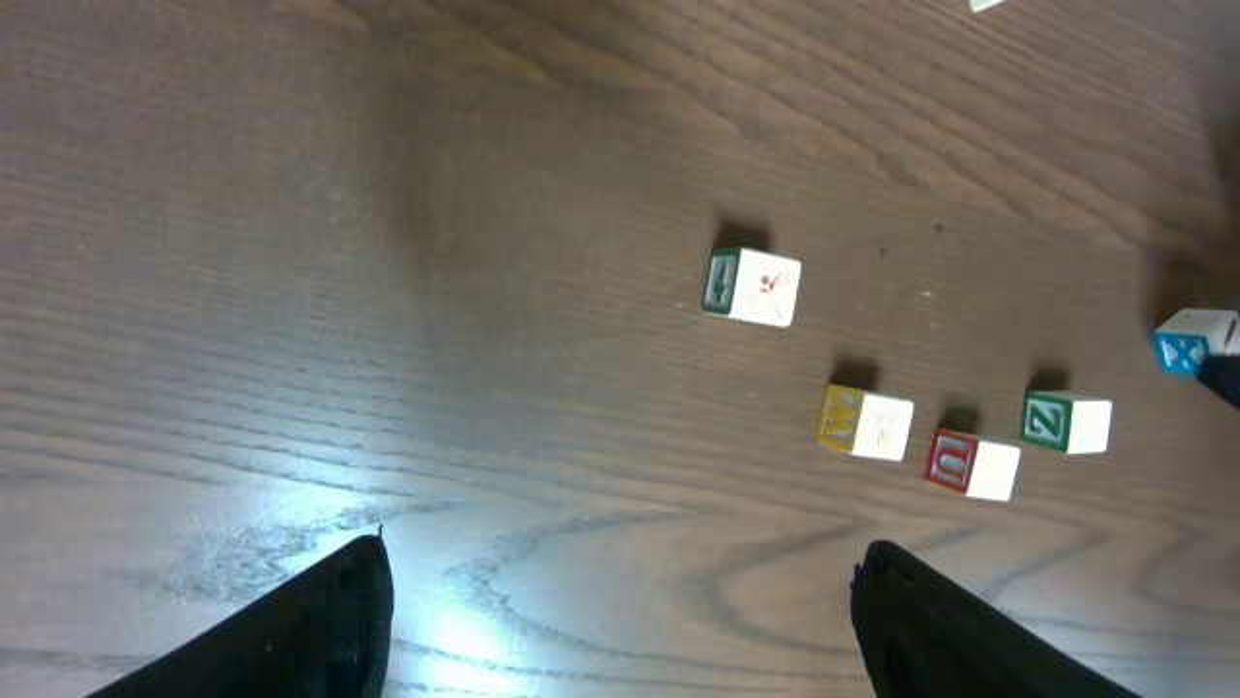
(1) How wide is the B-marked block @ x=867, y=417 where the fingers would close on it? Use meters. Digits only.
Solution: 0.040
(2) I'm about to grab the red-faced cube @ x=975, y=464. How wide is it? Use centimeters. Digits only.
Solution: 2.9
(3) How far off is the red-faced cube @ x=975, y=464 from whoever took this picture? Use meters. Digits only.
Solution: 0.320
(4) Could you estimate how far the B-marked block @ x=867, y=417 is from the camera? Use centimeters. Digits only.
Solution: 29.6
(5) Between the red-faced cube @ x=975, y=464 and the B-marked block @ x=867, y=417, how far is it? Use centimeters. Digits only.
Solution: 7.5
